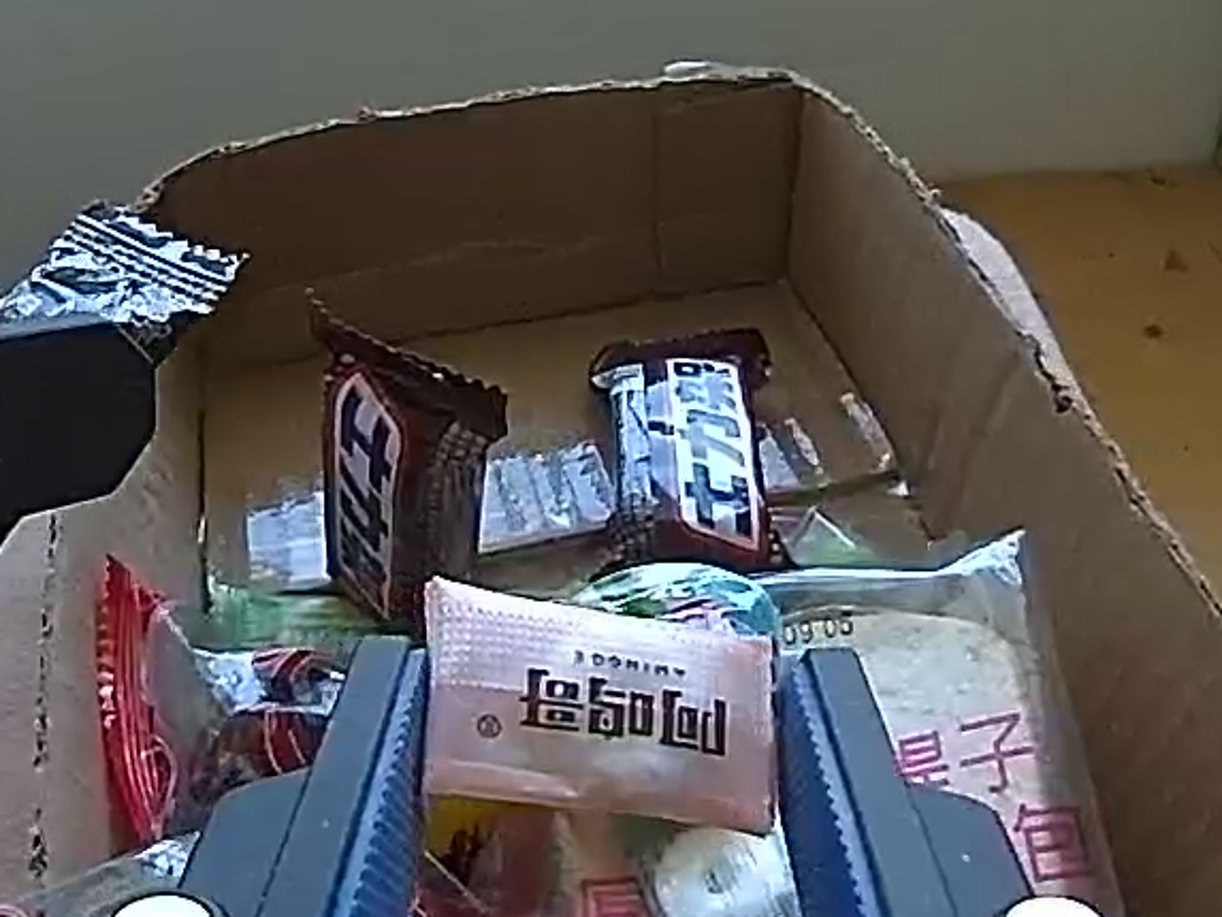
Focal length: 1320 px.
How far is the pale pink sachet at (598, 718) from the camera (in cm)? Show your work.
Physical size ~ 2.0 cm
Endpoints: (587, 814), (611, 613)
Size in the image = sqrt((611 - 587)**2 + (814 - 613)**2) = 202 px
Distance from the camera = focal length * physical size / size in the image = 1320 * 2.0 / 202 = 13.1 cm
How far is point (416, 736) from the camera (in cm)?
11.4
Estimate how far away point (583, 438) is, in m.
0.30
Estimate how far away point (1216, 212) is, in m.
0.81
